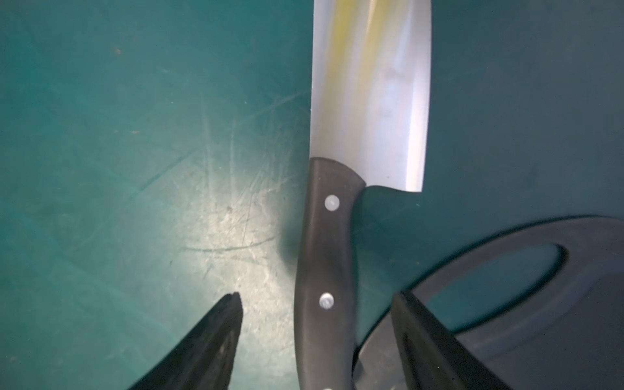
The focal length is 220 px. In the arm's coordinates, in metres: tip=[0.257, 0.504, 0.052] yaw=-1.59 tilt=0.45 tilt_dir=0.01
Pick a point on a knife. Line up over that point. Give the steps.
Knife: at (371, 44)
Going straight down, the gripper lands at: (320, 295)
Gap right in the picture ≈ 0.027 m
Gap up in the picture ≈ 0.124 m
Picture right, in the arm's axes = (cos(yaw), sin(yaw)) = (cos(-1.59), sin(-1.59)) = (-0.019, -1.000)
Picture up, in the arm's axes = (-sin(yaw), cos(yaw)) = (1.000, -0.019)
Move = gap right * picture right + gap up * picture up = 0.027 * (-0.019, -1.000) + 0.124 * (1.000, -0.019) = (0.123, -0.029) m
Goal = tip + move = (0.257, 0.504) + (0.123, -0.029) = (0.380, 0.475) m
Distance to move = sqrt(0.123^2 + (-0.029)^2) = 0.126 m
Lined up before the move (within 0.02 m)? 0.126 >= 0.02, so no
